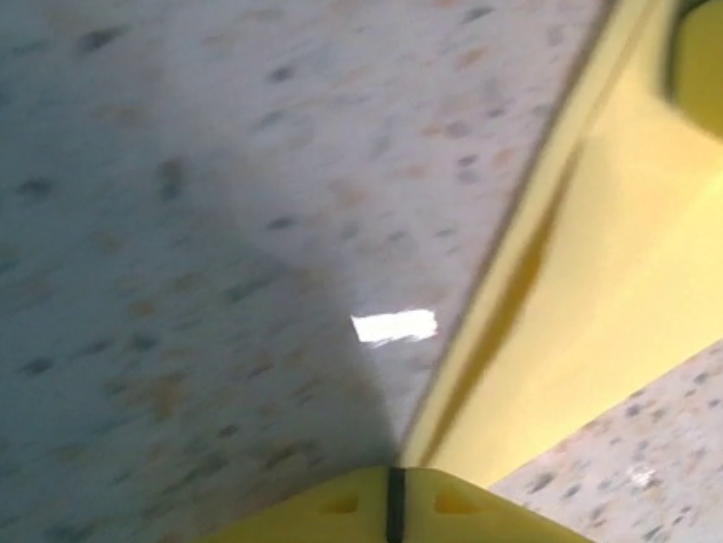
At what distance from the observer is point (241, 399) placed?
3.16 inches

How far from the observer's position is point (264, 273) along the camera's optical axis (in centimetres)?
7.6

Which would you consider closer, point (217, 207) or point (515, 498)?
point (217, 207)

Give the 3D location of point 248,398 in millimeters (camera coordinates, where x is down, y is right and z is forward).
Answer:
(15, -13, 81)

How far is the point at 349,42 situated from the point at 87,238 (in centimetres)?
3.3

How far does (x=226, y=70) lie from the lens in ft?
0.22

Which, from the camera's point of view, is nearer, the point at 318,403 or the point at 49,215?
the point at 49,215

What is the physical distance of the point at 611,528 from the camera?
0.402ft

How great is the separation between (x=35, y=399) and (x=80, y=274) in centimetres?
1.4

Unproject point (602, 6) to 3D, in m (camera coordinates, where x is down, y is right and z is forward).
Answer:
(-0.034, 0.031, 0.083)

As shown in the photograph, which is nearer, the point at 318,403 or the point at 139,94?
the point at 139,94

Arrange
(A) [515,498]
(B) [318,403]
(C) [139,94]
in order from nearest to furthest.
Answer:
1. (C) [139,94]
2. (B) [318,403]
3. (A) [515,498]

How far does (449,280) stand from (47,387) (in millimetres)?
48

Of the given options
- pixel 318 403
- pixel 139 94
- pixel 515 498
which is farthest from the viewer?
pixel 515 498

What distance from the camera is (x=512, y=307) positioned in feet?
0.31

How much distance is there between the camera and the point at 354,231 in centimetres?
7.9

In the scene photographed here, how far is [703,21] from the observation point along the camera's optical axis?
0.09 metres

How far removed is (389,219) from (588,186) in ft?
0.10

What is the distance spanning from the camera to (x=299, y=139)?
0.07 meters

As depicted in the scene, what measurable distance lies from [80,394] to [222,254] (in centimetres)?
2.1

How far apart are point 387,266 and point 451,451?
0.03 meters

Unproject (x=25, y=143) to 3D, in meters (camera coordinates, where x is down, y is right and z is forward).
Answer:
(-0.012, -0.030, 0.061)

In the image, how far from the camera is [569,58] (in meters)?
0.08
